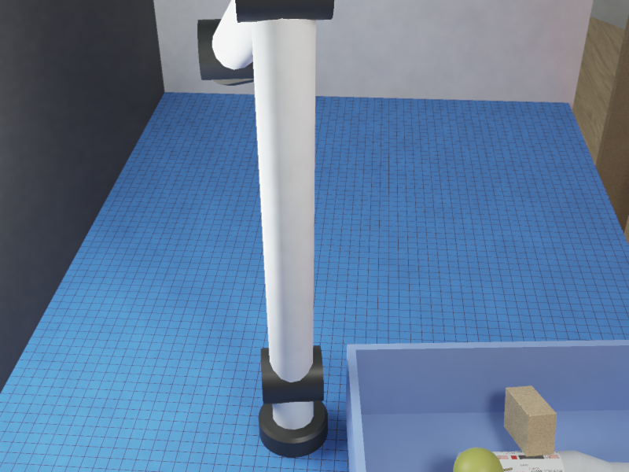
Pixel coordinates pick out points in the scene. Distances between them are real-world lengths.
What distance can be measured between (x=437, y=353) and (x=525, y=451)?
0.157 metres

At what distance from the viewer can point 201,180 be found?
159.5cm

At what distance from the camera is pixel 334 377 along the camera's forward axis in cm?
114.3

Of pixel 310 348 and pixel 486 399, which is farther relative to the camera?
pixel 486 399

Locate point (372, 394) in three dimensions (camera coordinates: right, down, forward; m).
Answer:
(0.076, 0.208, 1.060)

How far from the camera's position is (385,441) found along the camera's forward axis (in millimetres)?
1042

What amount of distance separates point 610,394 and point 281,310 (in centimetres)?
48.7

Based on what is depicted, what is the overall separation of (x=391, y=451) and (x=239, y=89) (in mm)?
1123

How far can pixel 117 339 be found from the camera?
1212mm

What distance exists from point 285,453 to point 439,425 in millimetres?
208

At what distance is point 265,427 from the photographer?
1022 mm

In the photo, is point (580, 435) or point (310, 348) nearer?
point (310, 348)

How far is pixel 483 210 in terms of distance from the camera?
4.916ft

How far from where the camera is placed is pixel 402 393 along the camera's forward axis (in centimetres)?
106.0

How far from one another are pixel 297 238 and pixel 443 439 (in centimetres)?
40.4

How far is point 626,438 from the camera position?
1043mm

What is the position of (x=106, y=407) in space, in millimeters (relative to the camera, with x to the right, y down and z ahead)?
(-284, 233, 1099)

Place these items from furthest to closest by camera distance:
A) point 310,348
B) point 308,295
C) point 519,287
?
point 519,287 → point 310,348 → point 308,295

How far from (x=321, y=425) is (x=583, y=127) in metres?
2.548

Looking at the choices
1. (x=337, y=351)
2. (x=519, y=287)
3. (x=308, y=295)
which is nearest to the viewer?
(x=308, y=295)

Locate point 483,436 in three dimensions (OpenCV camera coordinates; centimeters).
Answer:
(22.0, 26.1, 104.7)

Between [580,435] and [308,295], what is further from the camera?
[580,435]

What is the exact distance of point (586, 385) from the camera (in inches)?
41.58
